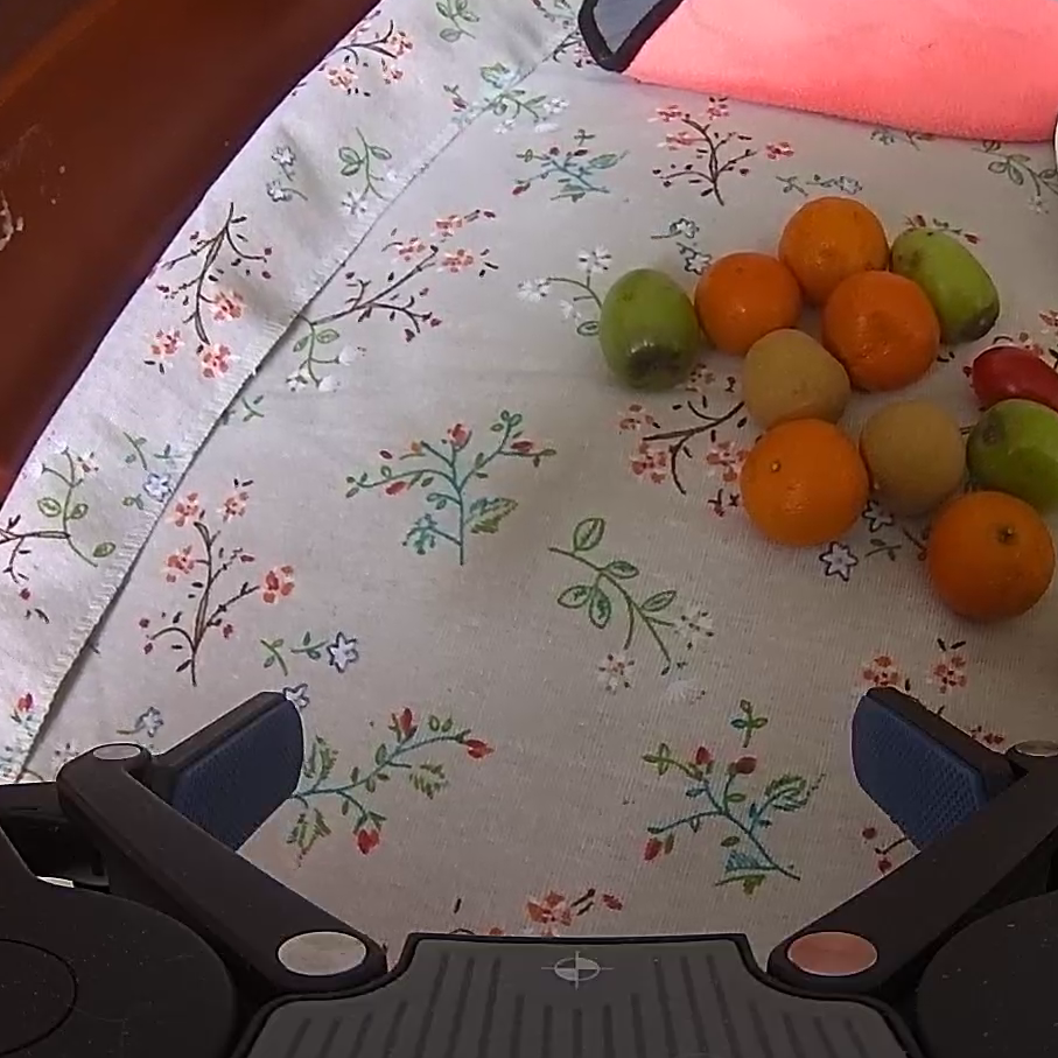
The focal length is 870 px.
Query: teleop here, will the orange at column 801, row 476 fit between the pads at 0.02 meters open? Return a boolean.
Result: False
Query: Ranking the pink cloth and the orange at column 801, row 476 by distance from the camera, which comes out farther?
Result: The pink cloth.
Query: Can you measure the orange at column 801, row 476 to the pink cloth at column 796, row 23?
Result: About 0.200 meters.
